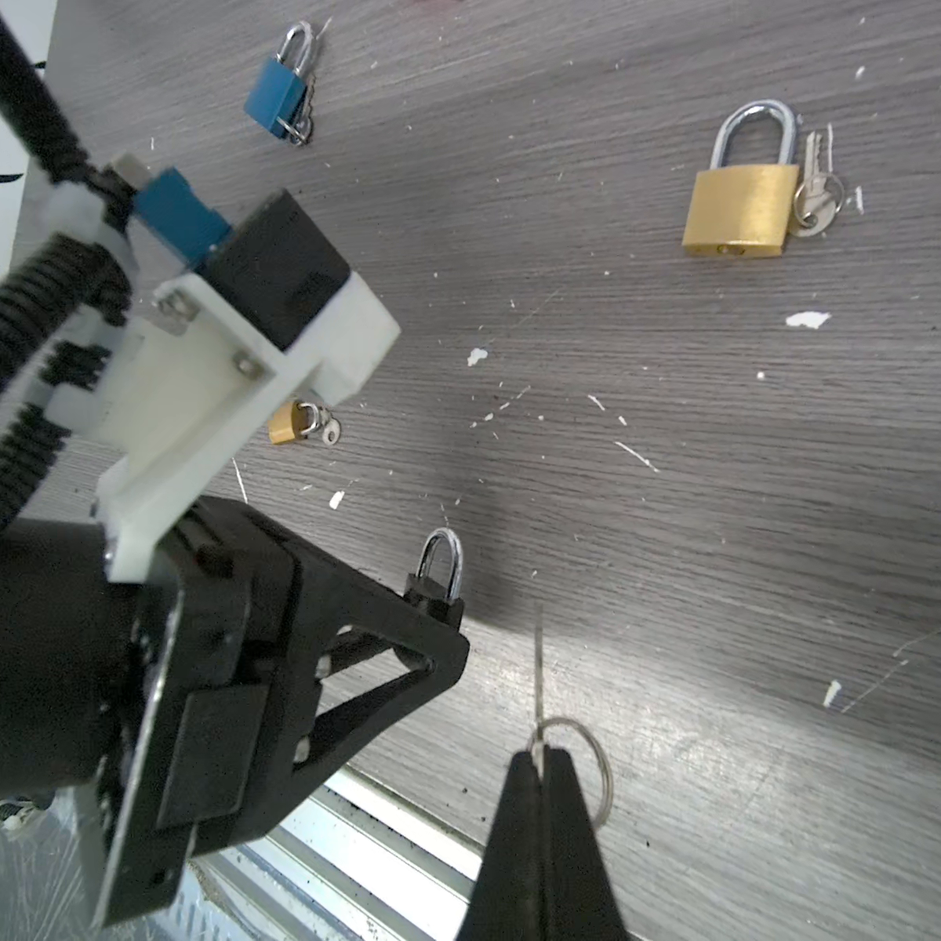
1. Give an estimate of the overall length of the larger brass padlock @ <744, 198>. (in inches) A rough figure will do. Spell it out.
Two inches.
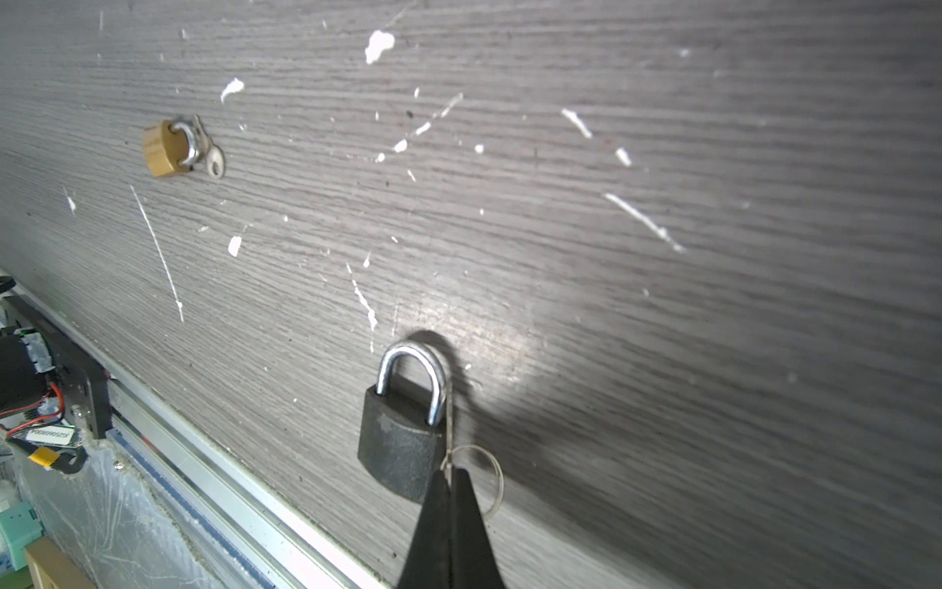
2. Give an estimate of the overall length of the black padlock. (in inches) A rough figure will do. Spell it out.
Two inches.
